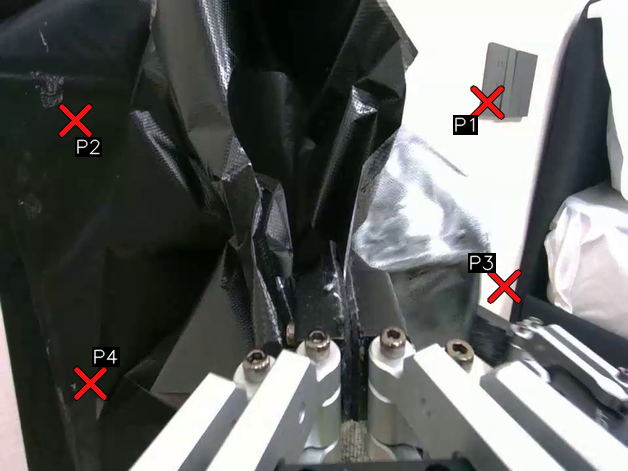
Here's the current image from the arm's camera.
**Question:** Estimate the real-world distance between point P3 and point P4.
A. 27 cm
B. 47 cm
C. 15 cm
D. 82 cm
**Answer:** D. 82 cm

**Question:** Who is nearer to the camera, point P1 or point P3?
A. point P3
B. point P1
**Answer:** B. point P1

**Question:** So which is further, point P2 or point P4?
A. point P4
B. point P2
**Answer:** A. point P4

